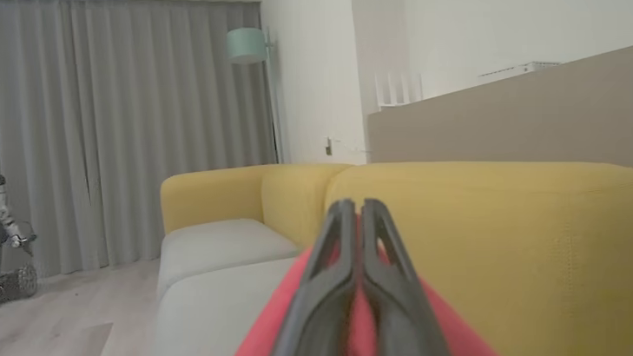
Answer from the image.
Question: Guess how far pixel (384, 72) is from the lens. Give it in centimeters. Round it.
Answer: 194cm

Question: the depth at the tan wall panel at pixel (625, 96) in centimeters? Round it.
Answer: 77cm

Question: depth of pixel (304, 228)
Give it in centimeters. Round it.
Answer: 183cm

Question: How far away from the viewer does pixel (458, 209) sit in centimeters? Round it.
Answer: 82cm

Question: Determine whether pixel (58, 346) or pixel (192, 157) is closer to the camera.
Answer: Pixel (58, 346)

